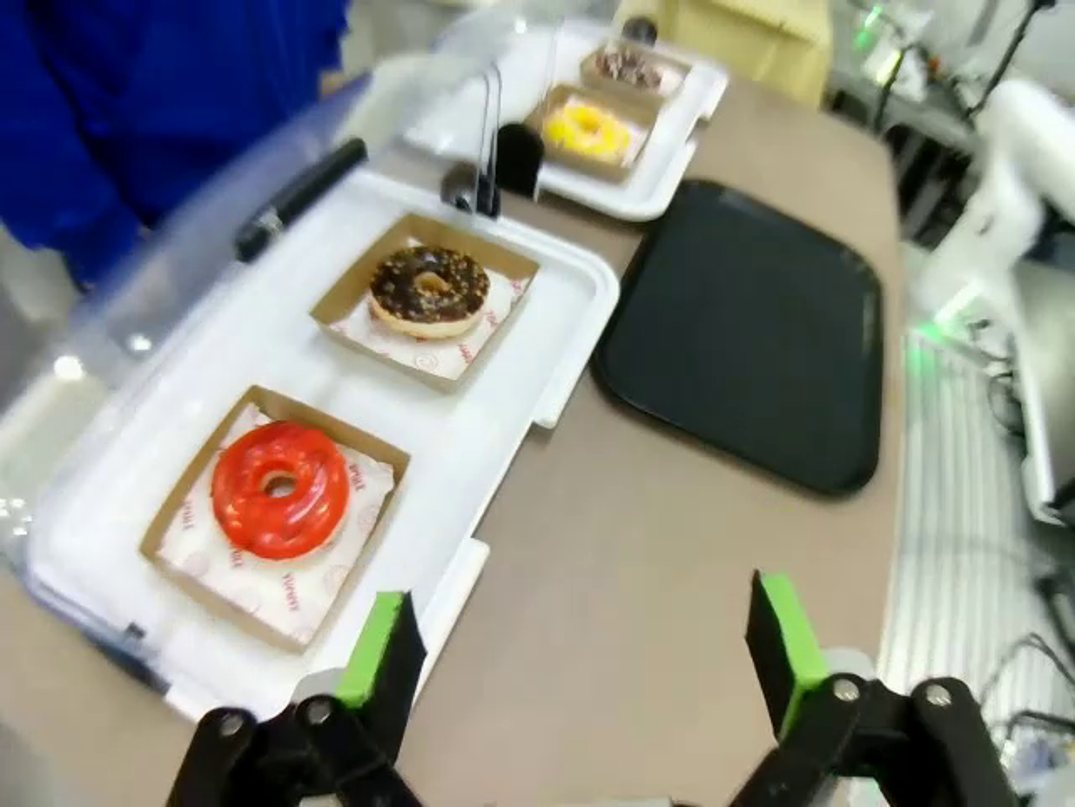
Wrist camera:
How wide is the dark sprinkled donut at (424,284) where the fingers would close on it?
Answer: Roughly 3.5 inches.
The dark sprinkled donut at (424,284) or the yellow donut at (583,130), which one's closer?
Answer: The dark sprinkled donut is closer to the camera.
